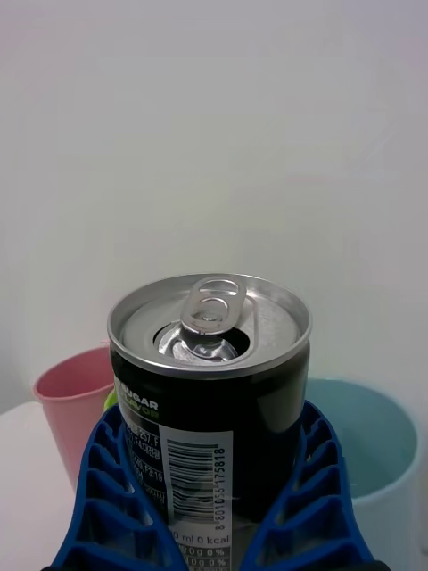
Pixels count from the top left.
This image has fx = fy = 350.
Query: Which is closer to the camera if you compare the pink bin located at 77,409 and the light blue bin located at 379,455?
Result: The light blue bin is the nearer one.
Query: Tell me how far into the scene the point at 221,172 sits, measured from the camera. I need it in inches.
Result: 16.2 inches from the camera.
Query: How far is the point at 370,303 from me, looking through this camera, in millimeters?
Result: 356 millimeters from the camera.
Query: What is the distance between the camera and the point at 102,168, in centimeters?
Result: The point at 102,168 sits about 52.5 centimeters away.
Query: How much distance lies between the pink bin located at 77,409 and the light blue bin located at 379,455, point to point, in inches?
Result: Approximately 13.8 inches.
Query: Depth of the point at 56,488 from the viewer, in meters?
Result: I'd estimate 0.603 meters.
